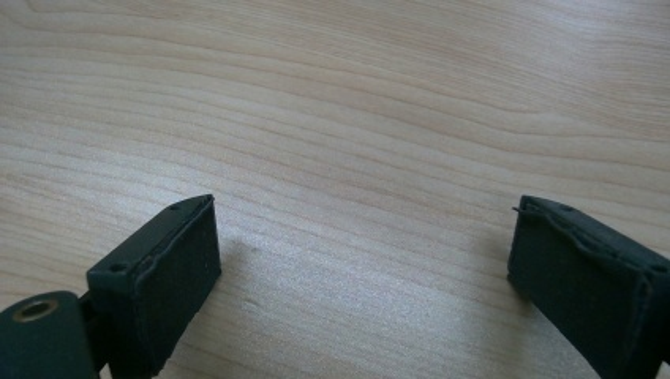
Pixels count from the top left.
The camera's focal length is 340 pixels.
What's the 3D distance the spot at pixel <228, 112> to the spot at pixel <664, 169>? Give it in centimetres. about 15.5 centimetres
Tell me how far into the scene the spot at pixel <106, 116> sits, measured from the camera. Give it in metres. about 0.126 metres
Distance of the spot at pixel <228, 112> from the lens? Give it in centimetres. about 12.7 centimetres
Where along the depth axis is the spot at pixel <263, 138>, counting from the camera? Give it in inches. about 4.8 inches
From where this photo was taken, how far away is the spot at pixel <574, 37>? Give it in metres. about 0.146 metres
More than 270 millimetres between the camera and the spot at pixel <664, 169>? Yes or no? no
